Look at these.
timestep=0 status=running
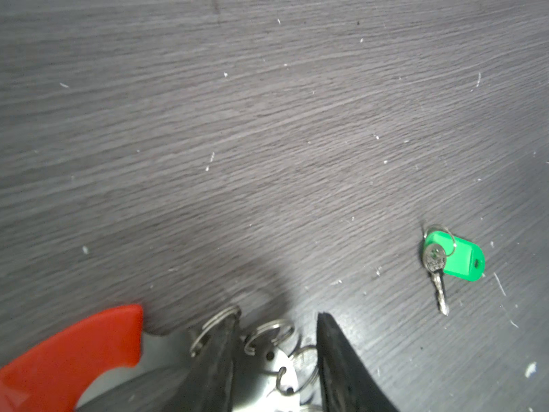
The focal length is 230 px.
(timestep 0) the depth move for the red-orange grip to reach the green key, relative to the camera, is farther
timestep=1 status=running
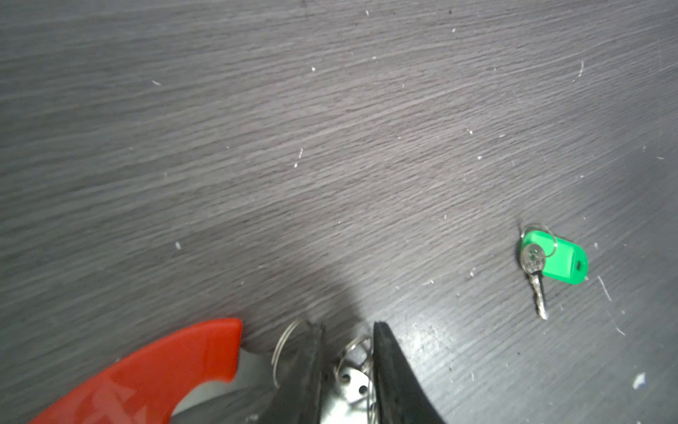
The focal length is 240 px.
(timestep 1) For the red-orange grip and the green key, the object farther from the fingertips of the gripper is the green key.
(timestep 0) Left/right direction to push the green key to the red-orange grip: left.
